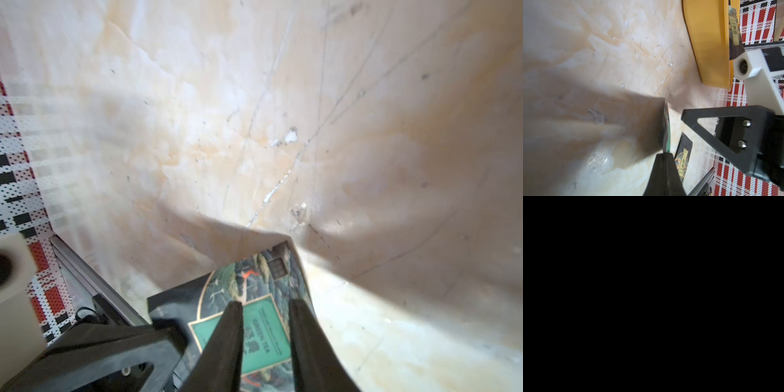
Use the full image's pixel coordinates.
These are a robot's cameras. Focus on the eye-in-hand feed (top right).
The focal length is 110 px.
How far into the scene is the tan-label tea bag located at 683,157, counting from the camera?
0.230 metres
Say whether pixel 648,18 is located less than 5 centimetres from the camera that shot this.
No
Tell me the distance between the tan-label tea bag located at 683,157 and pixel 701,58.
0.199 metres
